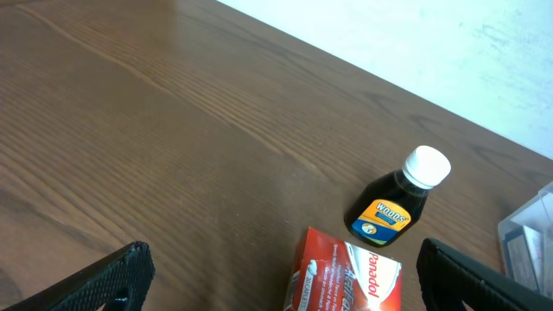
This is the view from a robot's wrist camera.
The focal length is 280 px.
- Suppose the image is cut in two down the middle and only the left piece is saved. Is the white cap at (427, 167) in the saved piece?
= no
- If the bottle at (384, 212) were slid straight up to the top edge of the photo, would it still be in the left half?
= no
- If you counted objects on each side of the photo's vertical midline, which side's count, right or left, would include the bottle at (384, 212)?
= right
